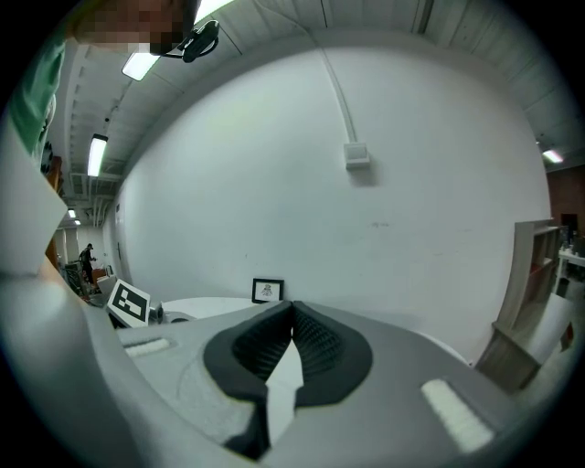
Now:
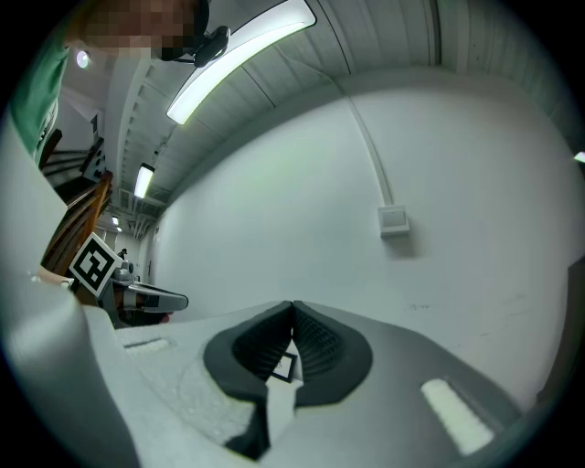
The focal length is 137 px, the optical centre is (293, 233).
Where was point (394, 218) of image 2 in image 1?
[357, 153]
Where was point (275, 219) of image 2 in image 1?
[249, 161]
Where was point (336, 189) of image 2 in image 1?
[306, 130]
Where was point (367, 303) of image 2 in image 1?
[338, 223]
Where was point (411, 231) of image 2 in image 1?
[372, 163]
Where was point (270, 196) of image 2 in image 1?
[241, 140]
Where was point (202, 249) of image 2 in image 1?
[173, 207]
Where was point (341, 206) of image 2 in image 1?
[311, 144]
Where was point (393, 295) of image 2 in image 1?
[358, 215]
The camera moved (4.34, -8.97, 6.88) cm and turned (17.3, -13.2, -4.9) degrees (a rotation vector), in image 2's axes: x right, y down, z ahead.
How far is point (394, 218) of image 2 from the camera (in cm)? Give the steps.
Same point in image 1: (357, 153)
Lens distortion: too large to triangulate
Depth by eye ≈ 35.2 cm
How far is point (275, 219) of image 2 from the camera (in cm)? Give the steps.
Same point in image 1: (249, 161)
Lens distortion: too large to triangulate
Depth by eye ≈ 62.6 cm
